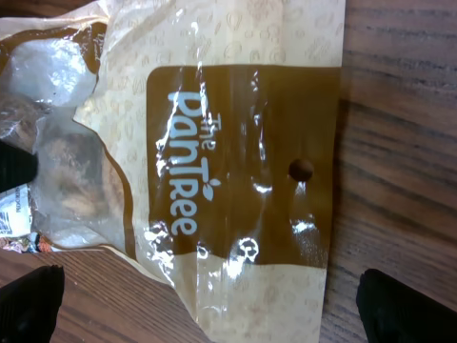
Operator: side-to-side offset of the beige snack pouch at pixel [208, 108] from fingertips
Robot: That's 0.1 cm to the left.
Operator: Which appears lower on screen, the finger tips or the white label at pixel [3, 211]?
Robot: The finger tips are lower in the camera image.
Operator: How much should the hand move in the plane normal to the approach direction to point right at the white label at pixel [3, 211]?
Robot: You'd move 11.8 cm to the left and 2.2 cm down.
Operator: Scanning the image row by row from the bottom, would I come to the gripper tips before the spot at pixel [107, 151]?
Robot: Yes.
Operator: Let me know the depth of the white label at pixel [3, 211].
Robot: Its depth is about 17.3 cm.
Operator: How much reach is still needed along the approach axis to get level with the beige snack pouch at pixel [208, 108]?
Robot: About 4.6 cm, forward only.
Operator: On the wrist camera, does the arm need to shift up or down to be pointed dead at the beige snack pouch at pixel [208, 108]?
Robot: Looks like up.
